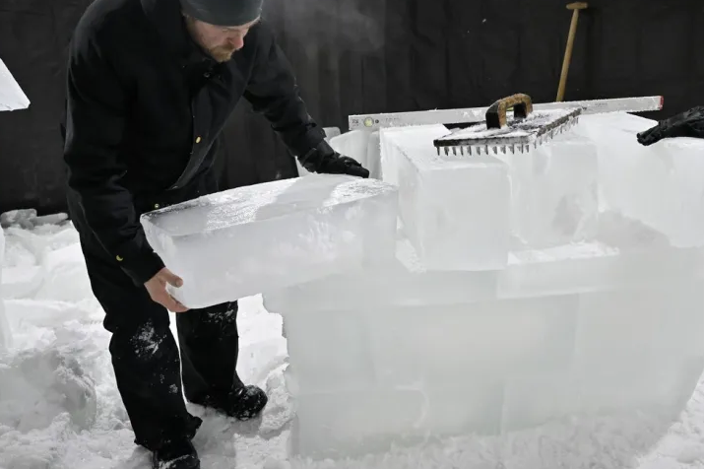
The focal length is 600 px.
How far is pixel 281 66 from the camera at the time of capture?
6.76 feet

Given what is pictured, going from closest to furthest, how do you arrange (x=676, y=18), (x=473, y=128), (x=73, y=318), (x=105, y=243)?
(x=105, y=243)
(x=473, y=128)
(x=73, y=318)
(x=676, y=18)

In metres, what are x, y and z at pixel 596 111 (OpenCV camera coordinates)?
(1.30, -0.65, 3.18)

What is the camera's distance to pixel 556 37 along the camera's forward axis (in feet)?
12.8

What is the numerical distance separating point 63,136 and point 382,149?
3.53ft

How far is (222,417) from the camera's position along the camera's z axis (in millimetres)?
2229

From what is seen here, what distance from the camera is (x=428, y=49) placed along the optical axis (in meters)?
4.03

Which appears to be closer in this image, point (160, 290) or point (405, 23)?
point (160, 290)

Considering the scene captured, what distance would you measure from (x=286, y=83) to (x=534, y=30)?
8.01 feet

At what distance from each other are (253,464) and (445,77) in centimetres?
294

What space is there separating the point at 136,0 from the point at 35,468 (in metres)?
1.47

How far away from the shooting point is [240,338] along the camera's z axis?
9.49ft

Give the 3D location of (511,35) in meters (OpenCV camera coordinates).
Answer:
(1.04, -1.30, 3.93)

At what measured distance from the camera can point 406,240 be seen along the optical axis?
1979 millimetres

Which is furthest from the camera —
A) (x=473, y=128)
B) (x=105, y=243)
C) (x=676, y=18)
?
(x=676, y=18)

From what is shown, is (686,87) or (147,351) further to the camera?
(686,87)

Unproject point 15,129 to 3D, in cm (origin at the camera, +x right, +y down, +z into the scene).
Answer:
(-231, -72, 419)

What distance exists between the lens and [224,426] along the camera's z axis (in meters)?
2.18

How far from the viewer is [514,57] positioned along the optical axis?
3.97 metres

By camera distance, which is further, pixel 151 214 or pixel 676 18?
pixel 676 18

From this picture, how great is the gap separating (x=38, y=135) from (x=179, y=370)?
2.93 meters

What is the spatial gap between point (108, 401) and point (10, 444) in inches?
14.9

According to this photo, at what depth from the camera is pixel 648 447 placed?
1892 mm
